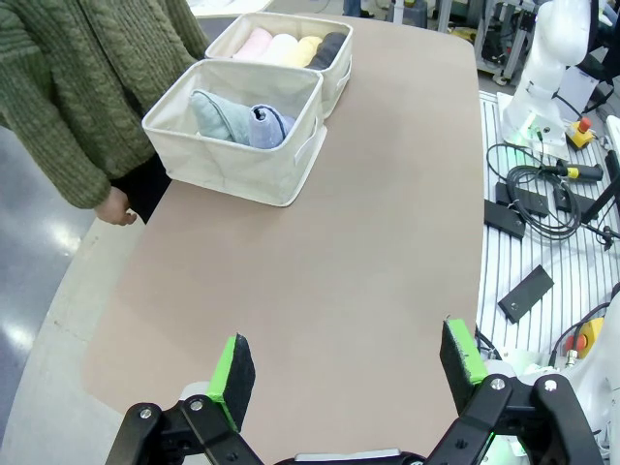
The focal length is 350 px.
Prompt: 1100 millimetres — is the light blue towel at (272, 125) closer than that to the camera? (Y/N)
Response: Y

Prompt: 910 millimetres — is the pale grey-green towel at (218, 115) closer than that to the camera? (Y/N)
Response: Y

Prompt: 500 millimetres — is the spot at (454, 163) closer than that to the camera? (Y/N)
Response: N

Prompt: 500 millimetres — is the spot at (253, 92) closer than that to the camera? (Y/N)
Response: N

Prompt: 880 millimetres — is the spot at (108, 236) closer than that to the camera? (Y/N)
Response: N

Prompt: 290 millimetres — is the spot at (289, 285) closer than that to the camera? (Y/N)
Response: N

